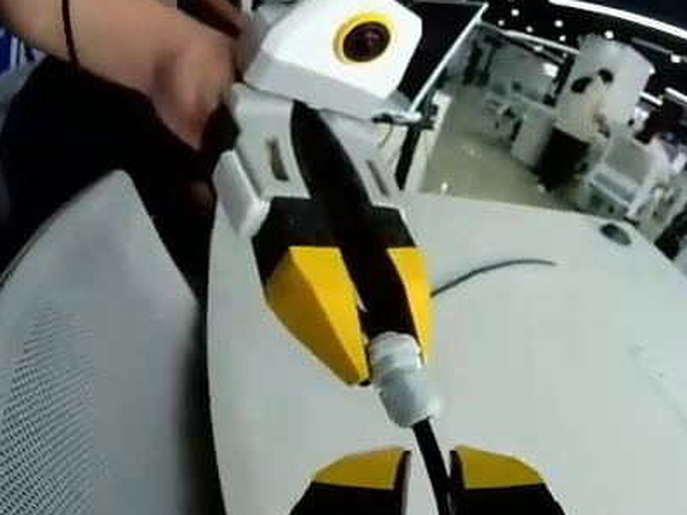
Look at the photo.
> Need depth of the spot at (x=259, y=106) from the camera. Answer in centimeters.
Roughly 15.6 centimeters.
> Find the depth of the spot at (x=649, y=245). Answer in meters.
Roughly 0.845 meters.
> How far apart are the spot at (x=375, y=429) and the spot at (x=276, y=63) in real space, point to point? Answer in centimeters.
Roughly 27.4 centimeters.
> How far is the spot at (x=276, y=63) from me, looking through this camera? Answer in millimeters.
Roughly 145 millimeters.
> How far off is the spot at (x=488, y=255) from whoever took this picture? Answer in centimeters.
Roughly 55.1 centimeters.
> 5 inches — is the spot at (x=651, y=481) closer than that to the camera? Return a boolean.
False
